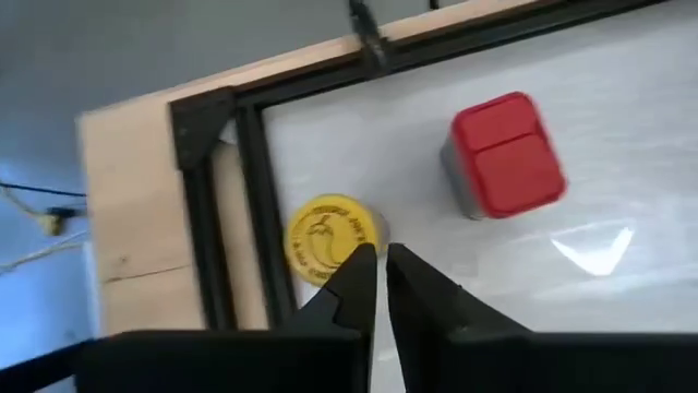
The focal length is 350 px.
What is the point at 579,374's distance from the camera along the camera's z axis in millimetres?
36

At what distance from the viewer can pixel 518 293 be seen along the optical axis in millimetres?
267

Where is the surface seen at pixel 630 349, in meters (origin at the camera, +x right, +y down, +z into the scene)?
(0.028, 0.015, 0.035)

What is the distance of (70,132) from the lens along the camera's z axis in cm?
135.9

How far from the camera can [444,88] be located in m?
0.287

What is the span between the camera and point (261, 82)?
0.295 metres

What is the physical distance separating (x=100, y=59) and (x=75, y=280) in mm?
835

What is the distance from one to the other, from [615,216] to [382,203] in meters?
0.174

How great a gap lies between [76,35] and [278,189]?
1613 millimetres

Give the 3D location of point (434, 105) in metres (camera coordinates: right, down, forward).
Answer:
(0.068, -0.077, 0.288)

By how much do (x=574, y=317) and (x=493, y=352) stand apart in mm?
270

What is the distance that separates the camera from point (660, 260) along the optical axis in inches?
9.93

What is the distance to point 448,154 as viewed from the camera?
26.1 cm

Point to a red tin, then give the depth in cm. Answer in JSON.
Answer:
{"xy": [505, 156], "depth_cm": 19.5}

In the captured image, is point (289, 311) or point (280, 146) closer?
point (289, 311)

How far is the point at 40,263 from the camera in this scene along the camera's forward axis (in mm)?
1268

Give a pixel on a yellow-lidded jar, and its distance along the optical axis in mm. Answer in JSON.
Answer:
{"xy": [326, 237], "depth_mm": 183}

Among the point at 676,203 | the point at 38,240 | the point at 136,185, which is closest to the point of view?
the point at 676,203

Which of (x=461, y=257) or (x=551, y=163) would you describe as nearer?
(x=551, y=163)
